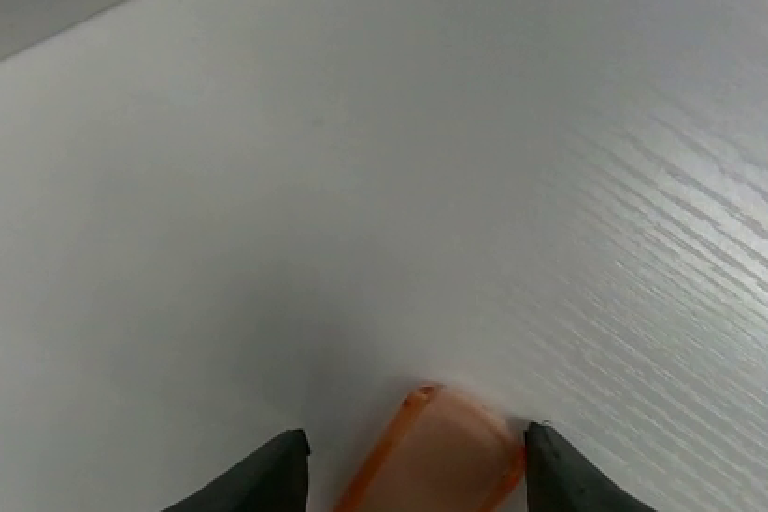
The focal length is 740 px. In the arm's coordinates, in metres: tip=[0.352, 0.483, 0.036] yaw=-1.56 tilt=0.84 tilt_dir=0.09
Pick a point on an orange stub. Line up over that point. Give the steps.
Orange stub: pixel (447, 460)
Going straight down, the gripper lands at: (416, 443)
Gap right in the image ≈ 0.007 m
Gap up in the image ≈ -0.003 m
Image right, in the arm's axes = (cos(yaw), sin(yaw)) = (cos(-1.56), sin(-1.56)) = (0.011, -1.000)
Image up, in the arm's axes = (-sin(yaw), cos(yaw)) = (1.000, 0.011)
Move = gap right × image right + gap up × image up = 0.007 × (0.011, -1.000) + (-0.003) × (1.000, 0.011) = (-0.003, -0.007) m
New position = tip + move = (0.352, 0.483) + (-0.003, -0.007) = (0.349, 0.476) m
Distance to move = √((-0.003)² + (-0.007)²) = 0.008 m
Already lined up (within 0.02 m)? 0.008 < 0.02, so yes
